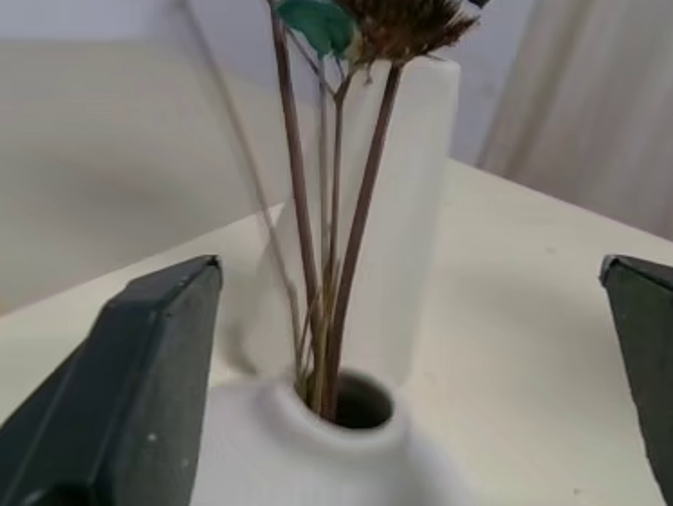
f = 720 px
farther from camera (pixel [637, 40] vs pixel [313, 463]): pixel [637, 40]
pixel [408, 9]-pixel [98, 281] closer to camera: pixel [408, 9]
pixel [648, 326] to pixel [98, 281] dist: 29.7 centimeters
distance camera to pixel [648, 326]: 9.1 centimeters
estimated 3D distance, pixel [650, 100] to pixel [313, 463]: 141.6 centimeters
relative depth pixel [650, 100] wrt pixel [166, 313]: 127.5 centimeters
